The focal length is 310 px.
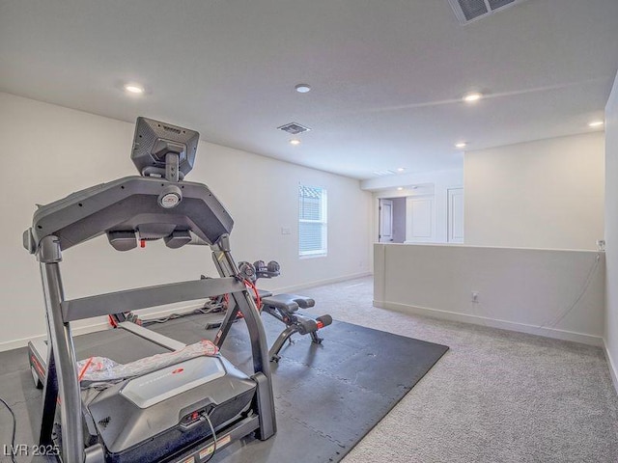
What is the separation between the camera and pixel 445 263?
4004mm

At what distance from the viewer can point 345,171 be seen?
21.1ft

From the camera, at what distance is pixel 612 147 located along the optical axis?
8.34 feet

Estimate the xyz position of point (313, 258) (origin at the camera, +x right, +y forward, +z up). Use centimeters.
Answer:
(9, 615, -55)

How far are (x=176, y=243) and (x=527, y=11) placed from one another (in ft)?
7.89

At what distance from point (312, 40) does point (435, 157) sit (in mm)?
3862

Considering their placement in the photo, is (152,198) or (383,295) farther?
(383,295)

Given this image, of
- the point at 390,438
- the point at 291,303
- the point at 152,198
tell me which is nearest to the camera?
the point at 152,198

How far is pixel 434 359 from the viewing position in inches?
108

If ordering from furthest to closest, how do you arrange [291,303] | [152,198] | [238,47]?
1. [291,303]
2. [238,47]
3. [152,198]

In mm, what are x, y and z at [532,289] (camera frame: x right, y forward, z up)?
(2473, 3408, -646)

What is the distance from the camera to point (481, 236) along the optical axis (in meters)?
4.82

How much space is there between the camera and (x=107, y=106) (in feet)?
10.5

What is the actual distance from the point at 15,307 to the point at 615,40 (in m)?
5.41

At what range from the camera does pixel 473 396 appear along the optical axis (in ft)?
7.02

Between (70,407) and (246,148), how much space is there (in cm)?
415

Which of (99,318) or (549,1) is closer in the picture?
(549,1)

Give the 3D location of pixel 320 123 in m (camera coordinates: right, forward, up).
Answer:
(0.13, 3.68, 1.29)

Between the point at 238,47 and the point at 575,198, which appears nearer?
the point at 238,47

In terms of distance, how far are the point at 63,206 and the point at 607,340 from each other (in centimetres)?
411

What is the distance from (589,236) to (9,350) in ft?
22.0

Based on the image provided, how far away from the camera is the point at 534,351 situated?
2.92 meters

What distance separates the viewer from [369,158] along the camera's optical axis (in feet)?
17.6
